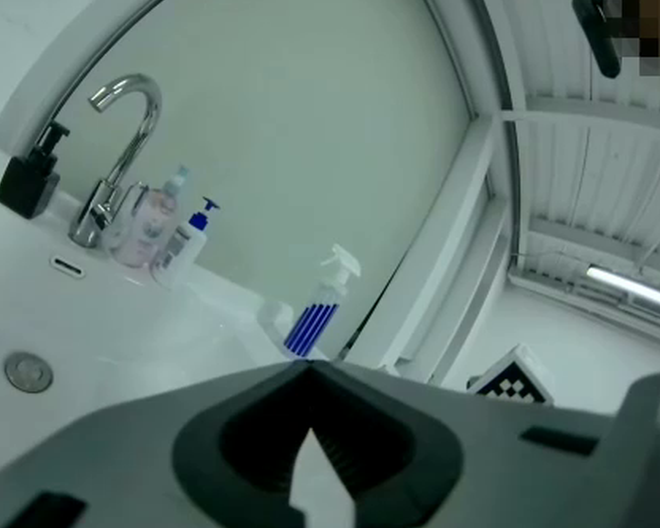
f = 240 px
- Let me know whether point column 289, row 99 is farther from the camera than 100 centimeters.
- No.
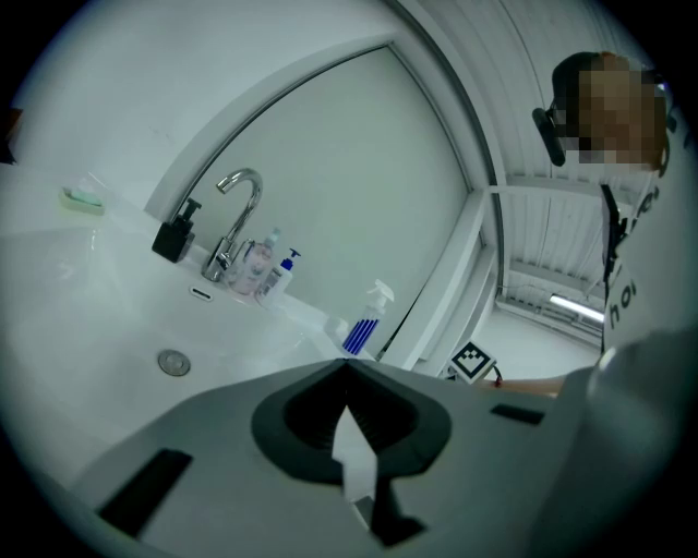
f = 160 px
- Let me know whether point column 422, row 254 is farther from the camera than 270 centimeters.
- No.
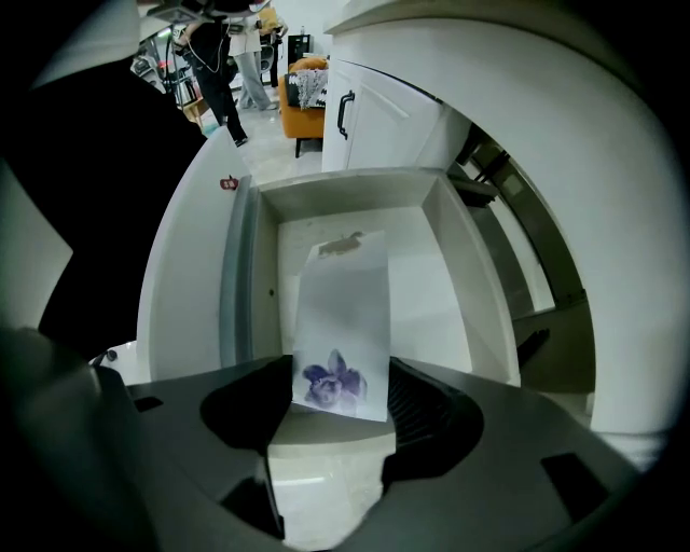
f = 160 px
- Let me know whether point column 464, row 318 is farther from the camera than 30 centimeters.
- No.
